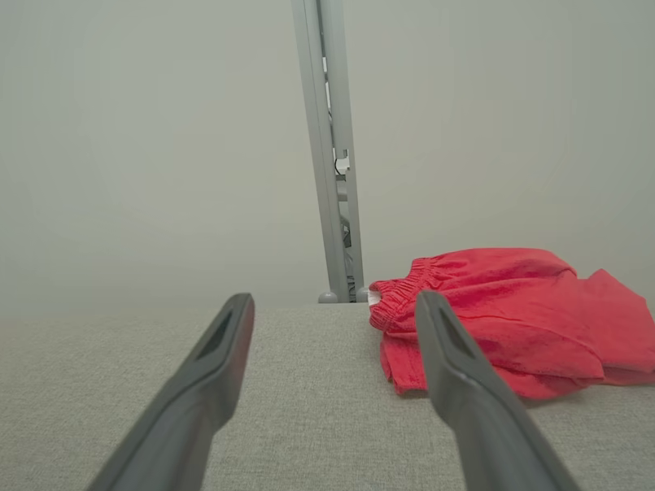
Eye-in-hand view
Prompt: Who's farther from the camera here, the surface at (615, 122) or the garment near (525, 321)?
Response: The surface at (615, 122)

Prompt: Who's farther from the camera here, the surface at (512, 375) or the surface at (565, 191)?
Response: The surface at (565, 191)

Prompt: Who's farther from the camera here, the surface at (176, 15) or the surface at (11, 434)?
Response: The surface at (176, 15)

Prompt: Who's farther from the camera here, the surface at (228, 375) or the surface at (271, 205)?
Response: The surface at (271, 205)

Prompt: Next, the distance between the surface at (512, 375) and the garment near (525, 321). (in centimeters)
Response: Approx. 3.9cm

